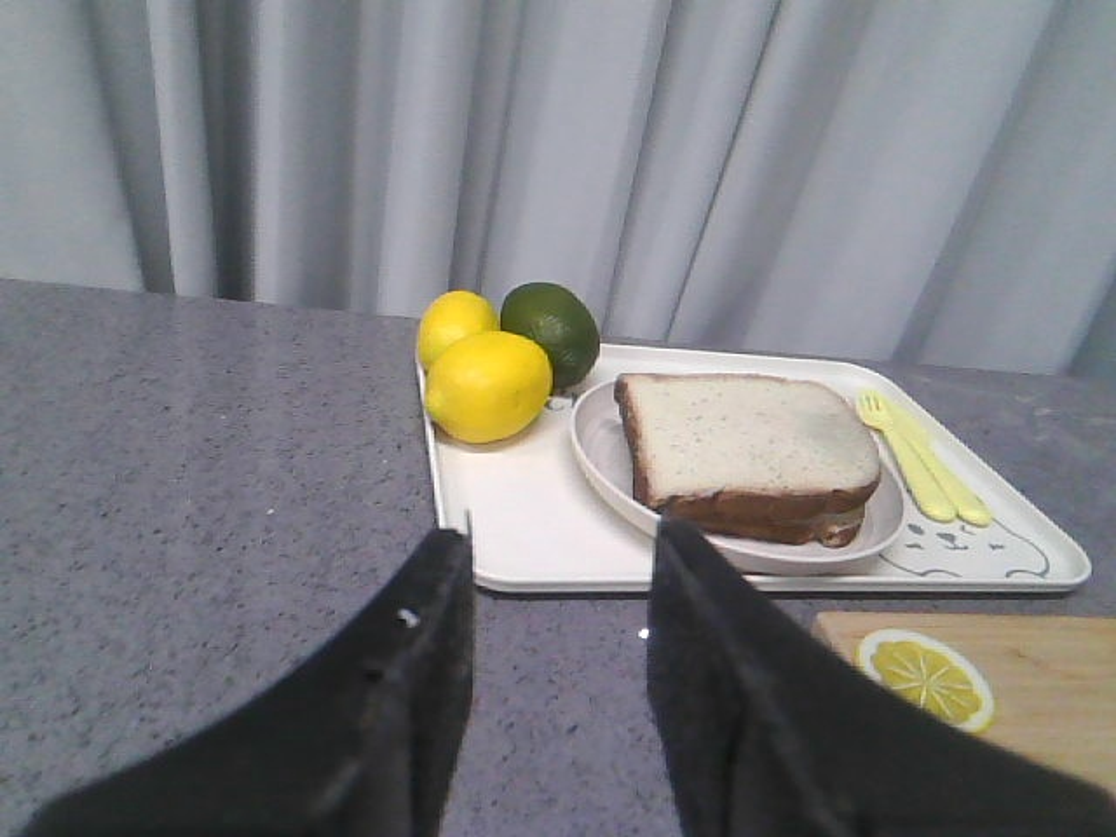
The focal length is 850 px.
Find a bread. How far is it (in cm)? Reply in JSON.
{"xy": [761, 457], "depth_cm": 45.7}
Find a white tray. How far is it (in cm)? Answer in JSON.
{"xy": [548, 536], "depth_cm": 44.2}
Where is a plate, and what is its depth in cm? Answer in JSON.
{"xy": [595, 417], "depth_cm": 54.3}
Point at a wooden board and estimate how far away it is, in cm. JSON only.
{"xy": [1048, 666], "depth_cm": 40.1}
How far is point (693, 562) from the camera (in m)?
0.103
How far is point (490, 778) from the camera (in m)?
0.314
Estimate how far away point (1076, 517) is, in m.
0.564
